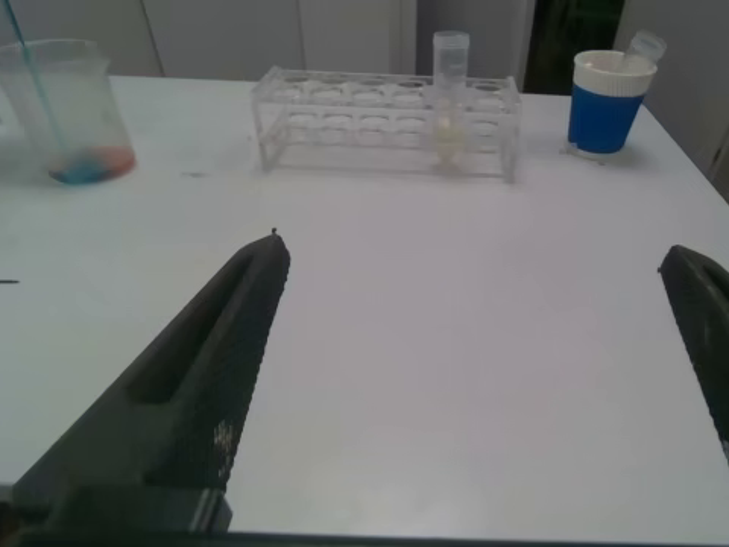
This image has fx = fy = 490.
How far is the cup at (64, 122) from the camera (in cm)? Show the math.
Physical span ≈ 12.0 cm
Edge pixels: (42, 42), (81, 182)
Span in the image = √((81 − 42)² + (182 − 42)²) = 145 px
Depth = focal length × physical span / span in the image = 490 × 12.0 / 145 = 40.6 cm
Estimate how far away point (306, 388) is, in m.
0.27
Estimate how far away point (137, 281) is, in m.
0.34
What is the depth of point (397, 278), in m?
0.35
